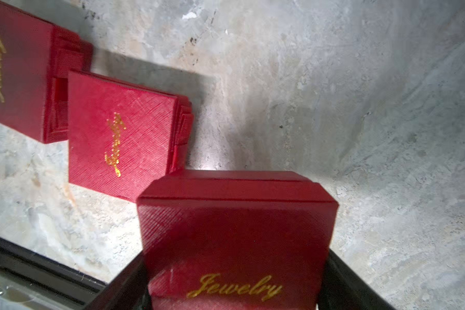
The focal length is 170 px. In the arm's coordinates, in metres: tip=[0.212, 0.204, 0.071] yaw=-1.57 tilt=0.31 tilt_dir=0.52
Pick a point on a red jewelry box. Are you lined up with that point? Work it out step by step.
Red jewelry box: at (31, 52)
Going straight down, the gripper lands at: (245, 197)
Gap right in the picture ≈ -0.152 m
Gap up in the picture ≈ 0.109 m
Picture right, in the arm's axes = (cos(yaw), sin(yaw)) = (cos(-1.57), sin(-1.57)) = (0.001, -1.000)
Picture up, in the arm's axes = (-sin(yaw), cos(yaw)) = (1.000, 0.001)
Move = gap right × picture right + gap up × picture up = -0.152 × (0.001, -1.000) + 0.109 × (1.000, 0.001) = (0.109, 0.152) m
Target = tip + move = (0.212, 0.204) + (0.109, 0.152) = (0.321, 0.356) m
Length of the move = √(0.109² + 0.152²) = 0.187 m
Lined up (within 0.02 m)? 0.187 ≥ 0.02, so no
